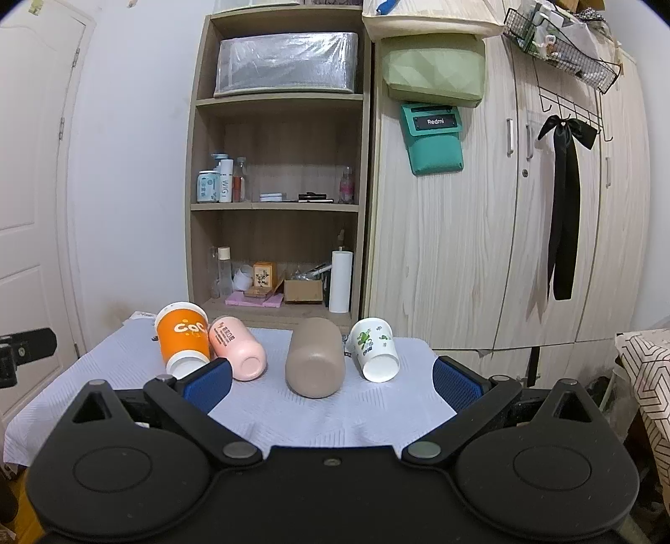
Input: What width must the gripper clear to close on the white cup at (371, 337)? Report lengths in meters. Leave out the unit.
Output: 0.057
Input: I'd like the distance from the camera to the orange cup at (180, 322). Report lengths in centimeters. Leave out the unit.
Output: 41.0
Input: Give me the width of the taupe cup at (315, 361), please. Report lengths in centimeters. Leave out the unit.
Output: 6.9
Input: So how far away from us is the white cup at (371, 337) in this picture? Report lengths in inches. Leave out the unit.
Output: 17.5
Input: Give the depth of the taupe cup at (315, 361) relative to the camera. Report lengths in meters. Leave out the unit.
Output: 0.365
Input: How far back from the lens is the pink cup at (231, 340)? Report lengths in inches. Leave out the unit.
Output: 16.0
